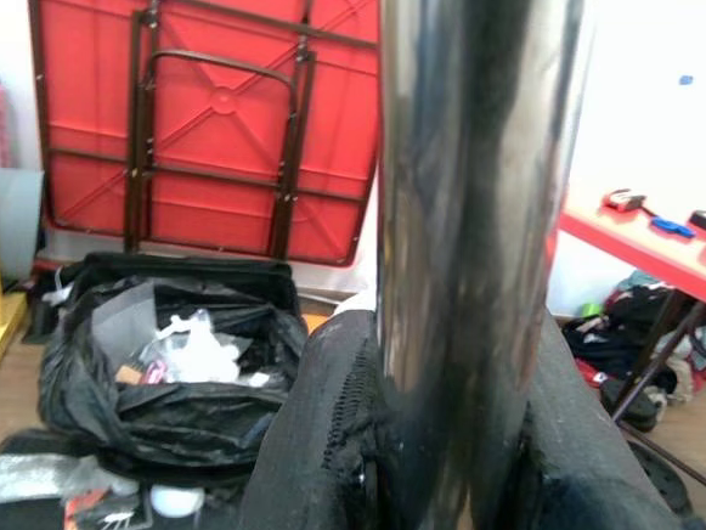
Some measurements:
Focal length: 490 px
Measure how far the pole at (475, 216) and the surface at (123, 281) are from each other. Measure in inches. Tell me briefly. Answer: Around 45.0 in.
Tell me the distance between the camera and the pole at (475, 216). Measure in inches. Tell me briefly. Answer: Roughly 2.1 in.
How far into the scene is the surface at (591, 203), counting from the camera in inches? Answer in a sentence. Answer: It's 32.1 in away.
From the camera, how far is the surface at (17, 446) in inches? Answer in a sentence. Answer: That's 38.6 in.
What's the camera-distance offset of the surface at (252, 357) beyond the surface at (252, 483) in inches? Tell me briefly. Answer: About 40.5 in further away.
